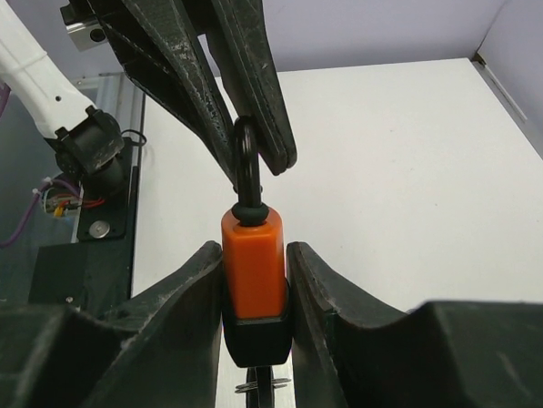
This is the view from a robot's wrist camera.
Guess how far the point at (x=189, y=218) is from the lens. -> 54.9 cm
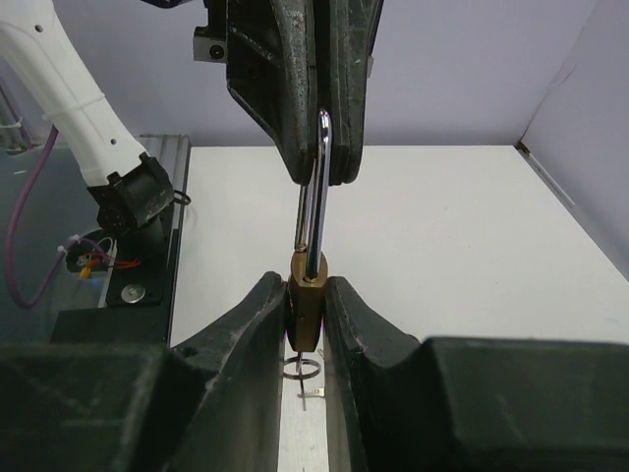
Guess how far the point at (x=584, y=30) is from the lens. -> 71.6 cm
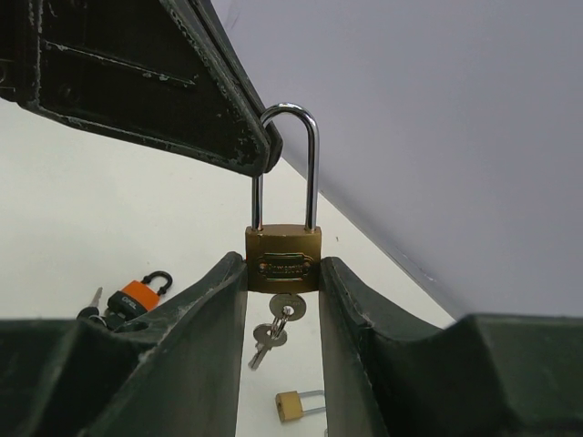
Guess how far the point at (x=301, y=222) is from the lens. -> 67.1 cm
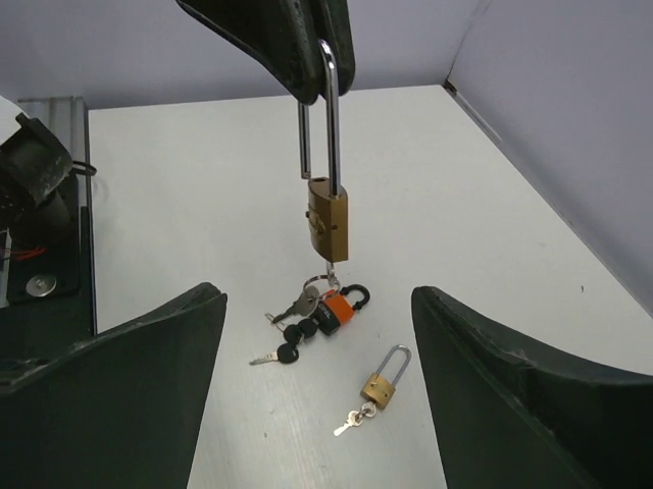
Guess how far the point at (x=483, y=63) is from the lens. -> 80.8 cm
